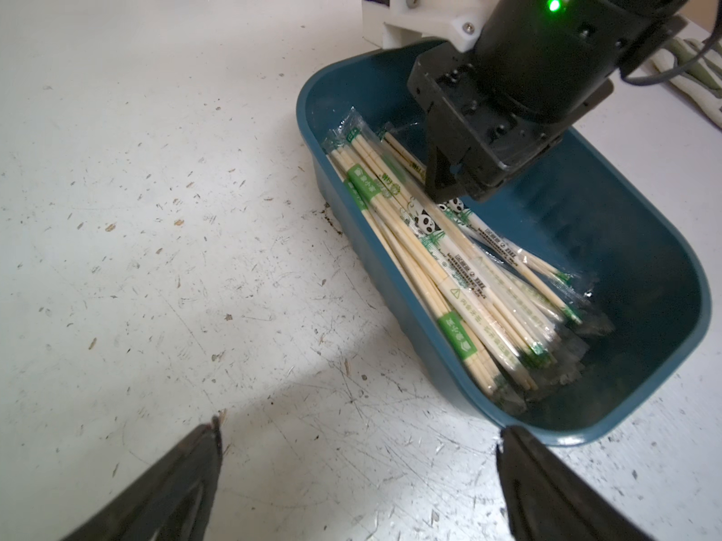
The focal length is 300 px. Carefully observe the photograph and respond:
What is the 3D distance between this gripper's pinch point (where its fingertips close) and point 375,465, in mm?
92

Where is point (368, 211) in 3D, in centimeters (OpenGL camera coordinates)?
(0.6, 4.2, -22.9)

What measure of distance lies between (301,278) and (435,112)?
0.13 m

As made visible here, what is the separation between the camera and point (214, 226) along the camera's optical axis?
8.74 inches

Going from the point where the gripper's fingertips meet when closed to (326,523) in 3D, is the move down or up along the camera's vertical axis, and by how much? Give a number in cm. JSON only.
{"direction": "down", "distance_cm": 7.4}

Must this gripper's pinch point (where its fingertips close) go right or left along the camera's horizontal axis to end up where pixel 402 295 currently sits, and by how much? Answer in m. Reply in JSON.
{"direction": "right", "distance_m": 0.020}

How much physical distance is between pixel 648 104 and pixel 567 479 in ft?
1.44

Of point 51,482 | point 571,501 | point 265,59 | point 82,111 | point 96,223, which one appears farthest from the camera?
point 265,59

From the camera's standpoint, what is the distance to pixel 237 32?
318mm

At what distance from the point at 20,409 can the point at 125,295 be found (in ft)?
0.24

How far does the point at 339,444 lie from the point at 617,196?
0.23 m

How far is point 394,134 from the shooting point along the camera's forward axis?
273 millimetres

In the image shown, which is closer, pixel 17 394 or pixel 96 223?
pixel 17 394

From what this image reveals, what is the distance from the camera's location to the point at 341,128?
245mm

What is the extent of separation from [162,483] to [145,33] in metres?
0.40

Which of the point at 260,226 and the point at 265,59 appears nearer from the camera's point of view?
the point at 260,226

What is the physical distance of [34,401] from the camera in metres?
0.17

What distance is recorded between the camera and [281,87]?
0.947 feet

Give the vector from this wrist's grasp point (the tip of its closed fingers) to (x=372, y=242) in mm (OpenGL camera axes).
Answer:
(6, 64, -66)

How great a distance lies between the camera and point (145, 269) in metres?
0.20

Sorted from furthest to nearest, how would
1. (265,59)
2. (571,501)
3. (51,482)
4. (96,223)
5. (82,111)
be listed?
1. (265,59)
2. (82,111)
3. (96,223)
4. (51,482)
5. (571,501)

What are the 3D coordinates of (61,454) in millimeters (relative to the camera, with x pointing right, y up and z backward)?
(-158, -91, -160)

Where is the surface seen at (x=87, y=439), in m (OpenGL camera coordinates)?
(-0.147, -0.085, -0.164)

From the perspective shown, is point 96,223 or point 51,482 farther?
point 96,223

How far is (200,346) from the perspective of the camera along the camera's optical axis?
0.19 m

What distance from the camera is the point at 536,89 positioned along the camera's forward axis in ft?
0.43

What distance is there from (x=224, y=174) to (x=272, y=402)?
0.551 ft
